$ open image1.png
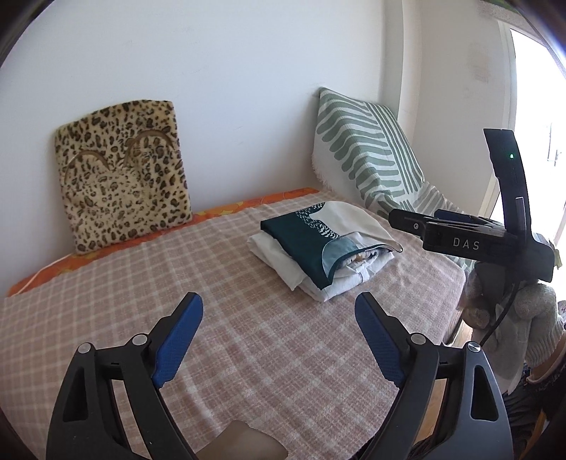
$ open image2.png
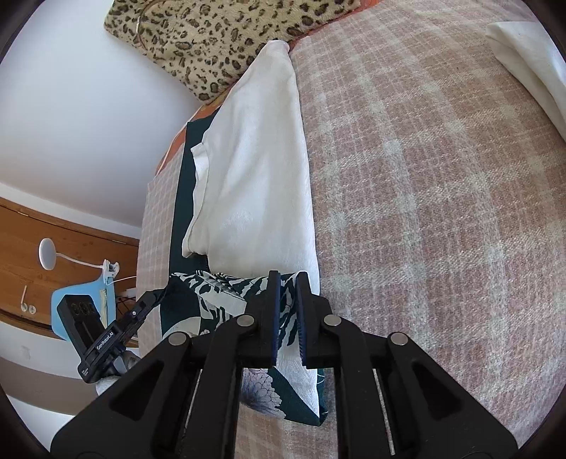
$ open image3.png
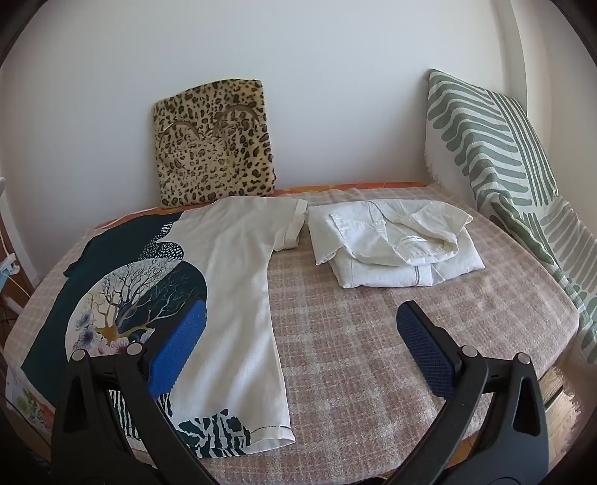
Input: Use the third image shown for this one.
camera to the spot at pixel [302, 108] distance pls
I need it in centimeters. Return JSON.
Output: {"answer_cm": 62.0}
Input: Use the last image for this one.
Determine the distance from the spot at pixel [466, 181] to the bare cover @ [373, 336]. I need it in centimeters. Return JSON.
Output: {"answer_cm": 58.2}
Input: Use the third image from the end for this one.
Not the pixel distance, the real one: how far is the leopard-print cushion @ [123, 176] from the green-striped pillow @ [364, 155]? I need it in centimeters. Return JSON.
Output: {"answer_cm": 76.8}
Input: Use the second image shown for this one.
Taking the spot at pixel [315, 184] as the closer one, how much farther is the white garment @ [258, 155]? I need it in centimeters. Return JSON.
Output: {"answer_cm": 5.2}
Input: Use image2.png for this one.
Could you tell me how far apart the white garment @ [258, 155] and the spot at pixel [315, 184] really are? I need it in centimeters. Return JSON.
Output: {"answer_cm": 8.1}
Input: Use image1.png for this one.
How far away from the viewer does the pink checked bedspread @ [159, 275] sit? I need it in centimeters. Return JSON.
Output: {"answer_cm": 37.9}
